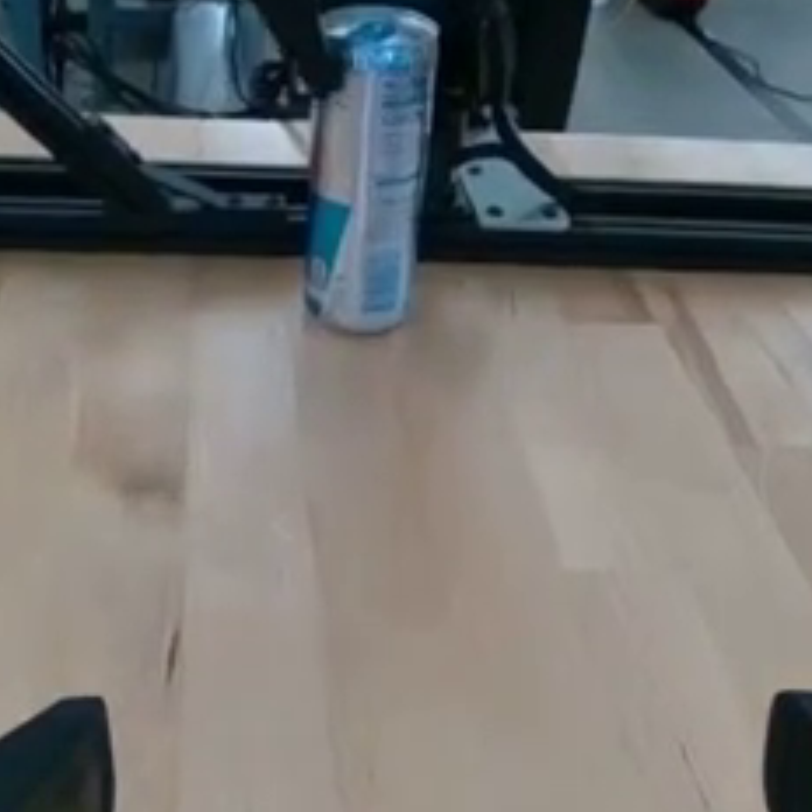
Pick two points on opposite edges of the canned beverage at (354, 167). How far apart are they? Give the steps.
True span ≈ 5.0 cm
Opposite edges: (314, 164), (425, 174)
Span in pixels = √((425 − 314)² + (174 − 164)²) = 111 px
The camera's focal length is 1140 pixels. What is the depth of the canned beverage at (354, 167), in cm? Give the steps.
Depth = focal length × true span / span in pixels = 1140 × 5.0 / 111 = 51.4 cm
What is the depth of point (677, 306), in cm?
58.8
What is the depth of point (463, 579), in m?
0.421
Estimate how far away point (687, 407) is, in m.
0.517
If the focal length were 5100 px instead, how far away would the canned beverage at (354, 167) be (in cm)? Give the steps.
Depth = focal length × true span / span in pixels = 5100 × 5.0 / 111 = 229.7 cm
